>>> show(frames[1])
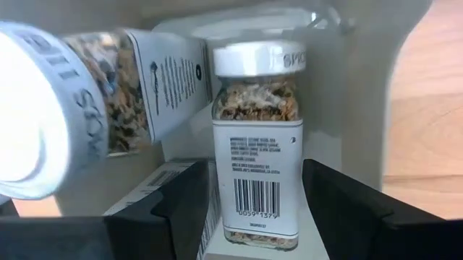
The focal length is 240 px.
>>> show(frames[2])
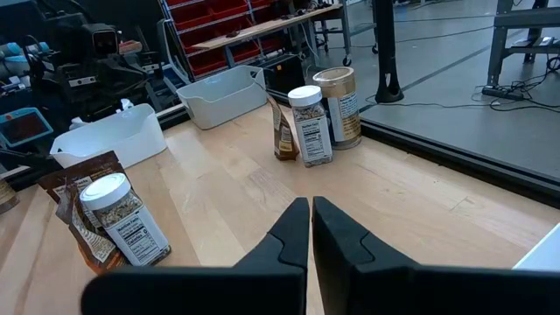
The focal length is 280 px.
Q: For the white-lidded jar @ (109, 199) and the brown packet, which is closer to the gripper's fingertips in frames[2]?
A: The white-lidded jar
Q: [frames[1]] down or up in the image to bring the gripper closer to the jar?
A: Up
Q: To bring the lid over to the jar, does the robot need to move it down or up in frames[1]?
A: Down
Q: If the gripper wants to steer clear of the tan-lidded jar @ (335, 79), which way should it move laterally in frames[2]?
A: Left
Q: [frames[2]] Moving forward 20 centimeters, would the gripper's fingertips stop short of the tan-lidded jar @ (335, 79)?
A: Yep
